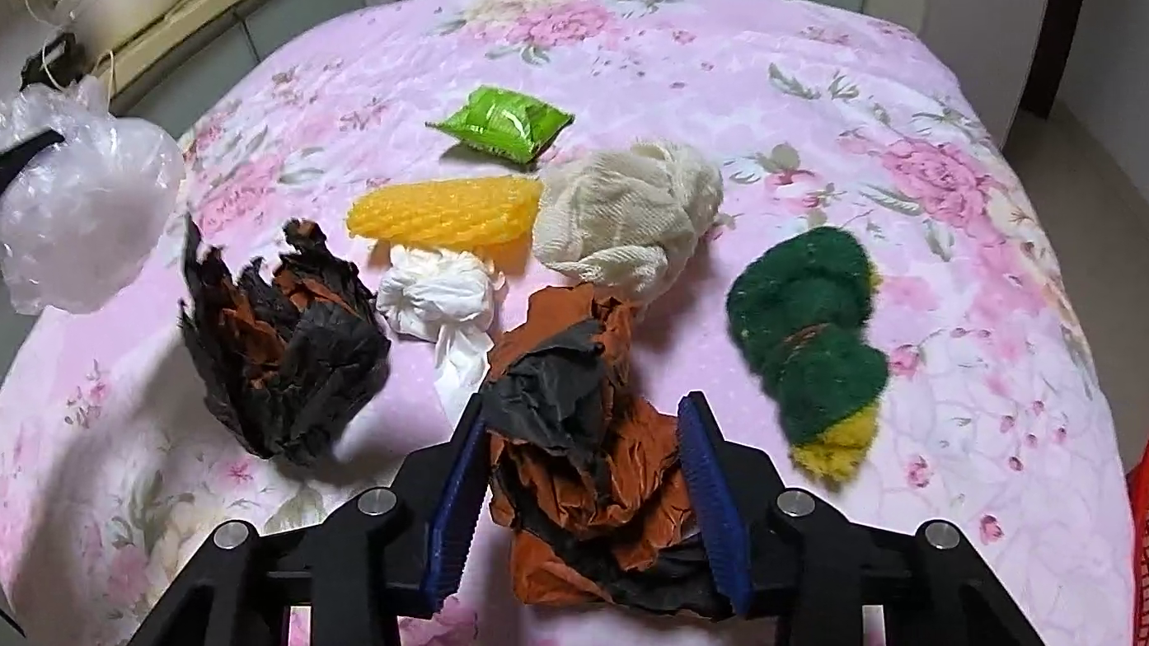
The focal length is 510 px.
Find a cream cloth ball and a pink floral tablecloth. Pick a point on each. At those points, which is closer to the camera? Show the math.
Cream cloth ball: pixel (634, 213), depth ~ 14.8 cm
Pink floral tablecloth: pixel (881, 90), depth ~ 27.0 cm
Depths: 14.8 < 27.0
Answer: cream cloth ball
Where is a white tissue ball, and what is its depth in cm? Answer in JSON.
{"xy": [436, 296], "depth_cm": 16.6}
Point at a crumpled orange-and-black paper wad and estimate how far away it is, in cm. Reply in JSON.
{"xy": [593, 469], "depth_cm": 9.5}
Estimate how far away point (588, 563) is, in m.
0.095
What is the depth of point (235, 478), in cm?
14.3
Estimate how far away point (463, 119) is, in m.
0.243
